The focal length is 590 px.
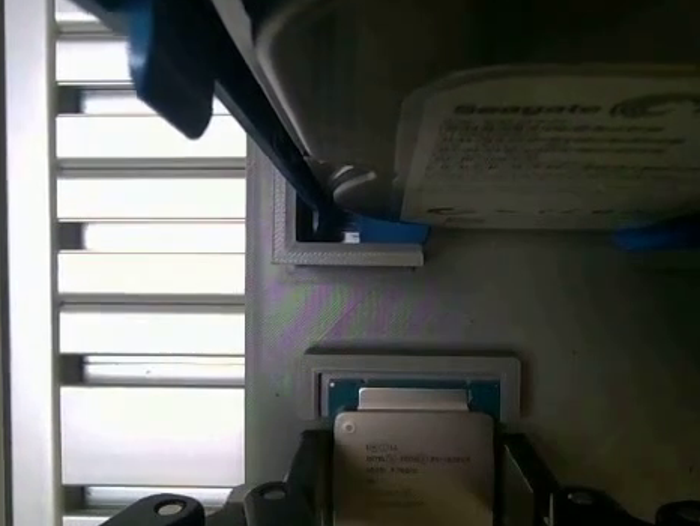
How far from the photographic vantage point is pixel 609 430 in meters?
0.162

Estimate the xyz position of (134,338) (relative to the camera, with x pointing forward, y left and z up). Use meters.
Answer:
(0.179, 0.065, -0.023)

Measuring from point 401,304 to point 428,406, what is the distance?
0.029 meters

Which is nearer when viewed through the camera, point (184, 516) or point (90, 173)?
point (184, 516)

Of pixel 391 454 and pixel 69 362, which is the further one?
pixel 69 362

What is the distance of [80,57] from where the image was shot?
0.179 meters

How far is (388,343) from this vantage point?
16.4cm

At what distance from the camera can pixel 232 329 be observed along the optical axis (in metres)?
0.176

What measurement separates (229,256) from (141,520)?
0.094 meters

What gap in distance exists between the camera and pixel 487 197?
0.103 metres

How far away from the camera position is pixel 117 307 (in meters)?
0.179

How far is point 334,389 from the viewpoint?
0.156 m

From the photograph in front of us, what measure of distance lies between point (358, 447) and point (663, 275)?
0.315 ft

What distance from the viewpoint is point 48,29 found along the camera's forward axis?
17.9 centimetres

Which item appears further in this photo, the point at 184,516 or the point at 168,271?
the point at 168,271

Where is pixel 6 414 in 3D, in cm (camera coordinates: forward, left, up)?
(18.3, 10.7, -4.7)

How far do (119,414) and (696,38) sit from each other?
178 mm
